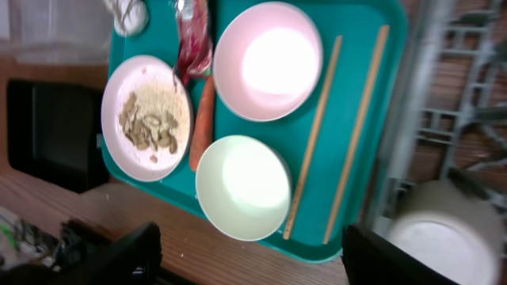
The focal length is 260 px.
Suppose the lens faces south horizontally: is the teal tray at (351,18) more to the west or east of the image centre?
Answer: west
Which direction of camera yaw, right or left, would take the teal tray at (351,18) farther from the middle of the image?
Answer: left
